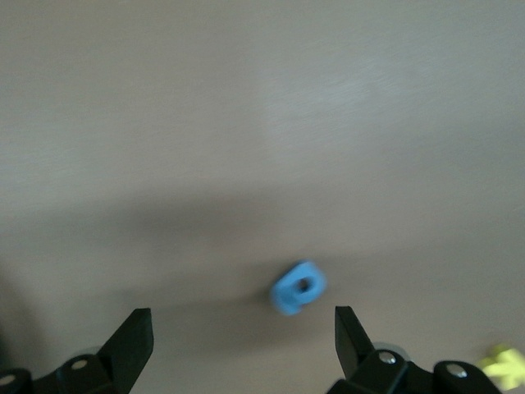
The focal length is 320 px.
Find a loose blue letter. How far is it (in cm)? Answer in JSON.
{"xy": [298, 287], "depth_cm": 20.5}
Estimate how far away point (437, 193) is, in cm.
20.3
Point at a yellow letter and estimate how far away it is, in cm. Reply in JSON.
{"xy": [504, 361], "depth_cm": 21.1}
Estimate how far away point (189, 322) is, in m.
0.211
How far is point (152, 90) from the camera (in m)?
0.194
